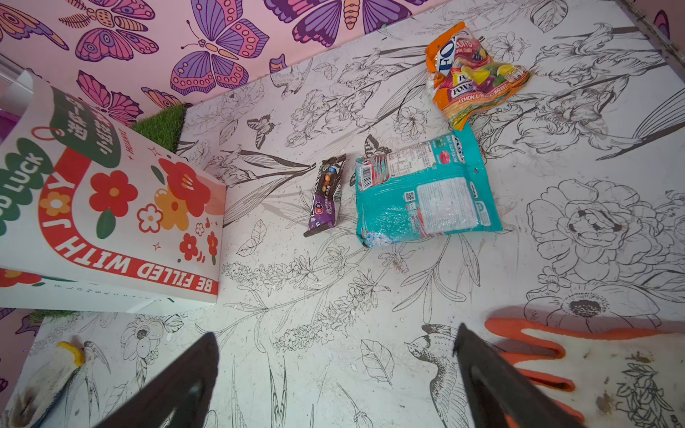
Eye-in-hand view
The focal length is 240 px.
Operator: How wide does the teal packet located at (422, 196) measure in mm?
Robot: approx. 116 millimetres
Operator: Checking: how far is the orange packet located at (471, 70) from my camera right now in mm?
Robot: approx. 322 millimetres
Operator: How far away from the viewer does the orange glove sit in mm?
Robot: approx. 199 millimetres
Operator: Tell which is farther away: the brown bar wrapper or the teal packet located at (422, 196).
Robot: the brown bar wrapper
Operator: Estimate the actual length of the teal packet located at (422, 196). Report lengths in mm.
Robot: approx. 164 millimetres
